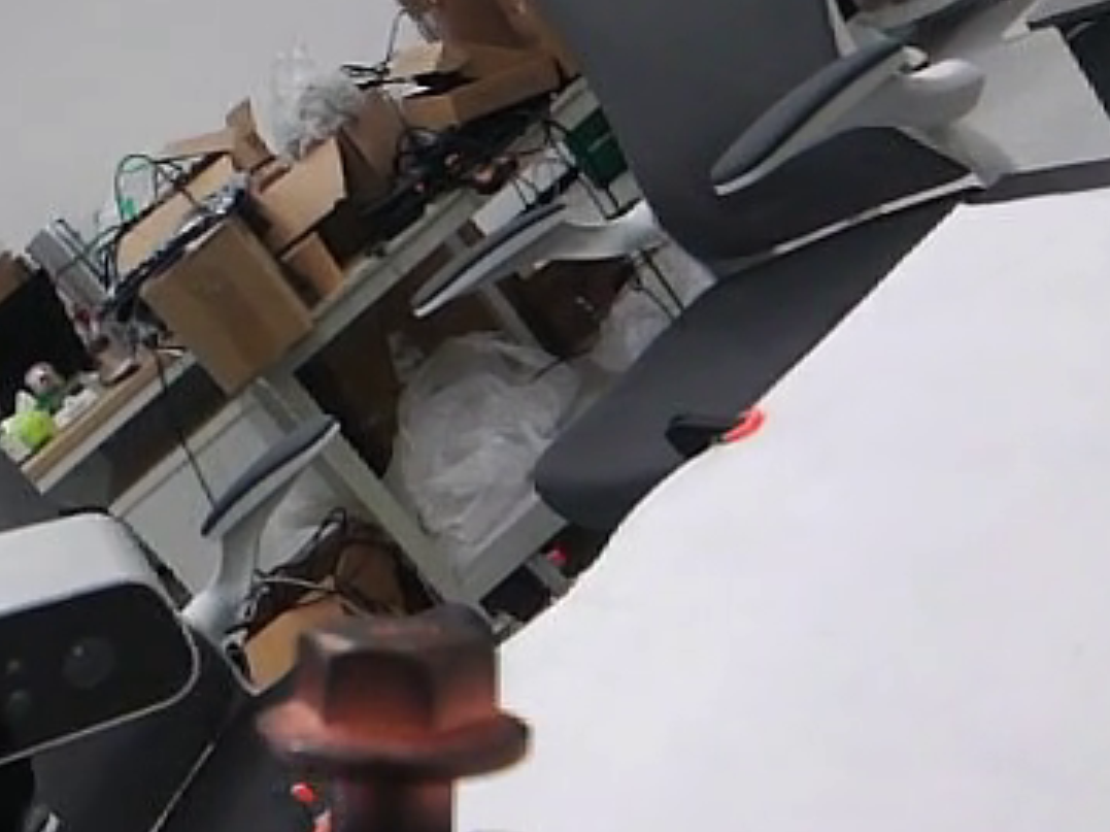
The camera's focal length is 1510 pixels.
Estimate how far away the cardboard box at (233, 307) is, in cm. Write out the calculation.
Physical size ~ 21.7 cm
Endpoints: (189, 253), (276, 361)
Size in pixels = sqrt((276 - 189)**2 + (361 - 253)**2) = 139 px
Distance from the camera = focal length * physical size / size in pixels = 1510 * 21.7 / 139 = 235.7 cm
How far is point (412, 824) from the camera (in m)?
0.10
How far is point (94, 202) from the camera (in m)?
3.58
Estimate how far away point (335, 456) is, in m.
2.61
